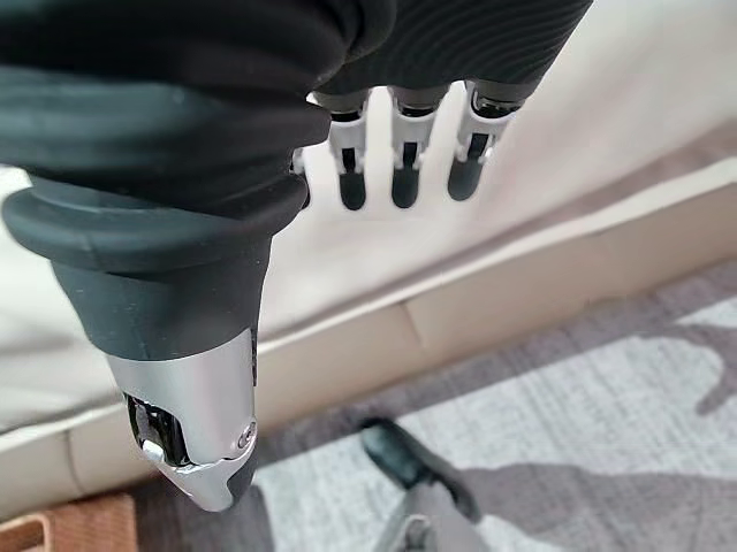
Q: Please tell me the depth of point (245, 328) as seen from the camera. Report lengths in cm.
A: Depth: 7.4 cm.
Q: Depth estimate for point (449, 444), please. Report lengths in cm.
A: Point (449, 444) sits about 57.2 cm away.
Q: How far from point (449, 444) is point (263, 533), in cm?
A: Roughly 32.7 cm.
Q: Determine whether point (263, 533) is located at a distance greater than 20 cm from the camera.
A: Yep.
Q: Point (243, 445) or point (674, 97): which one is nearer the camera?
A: Point (243, 445), by the look of it.
